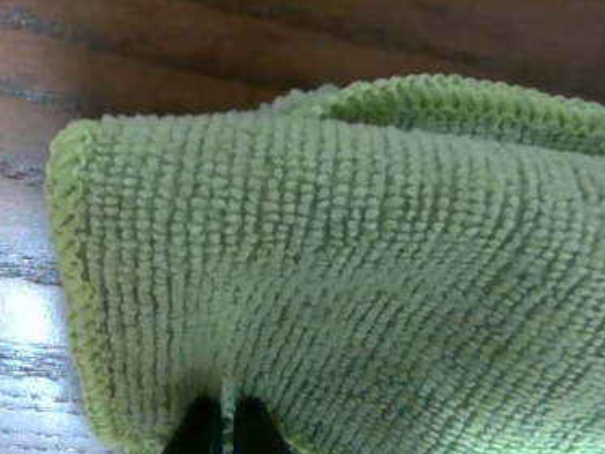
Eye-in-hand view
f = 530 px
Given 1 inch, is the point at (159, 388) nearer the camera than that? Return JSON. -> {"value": false}
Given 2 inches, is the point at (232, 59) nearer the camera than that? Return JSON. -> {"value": false}
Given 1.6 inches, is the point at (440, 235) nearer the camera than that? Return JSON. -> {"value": false}
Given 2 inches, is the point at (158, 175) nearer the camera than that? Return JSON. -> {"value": false}
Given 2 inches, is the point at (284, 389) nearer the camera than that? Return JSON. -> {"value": false}
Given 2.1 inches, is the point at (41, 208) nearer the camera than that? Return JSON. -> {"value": false}
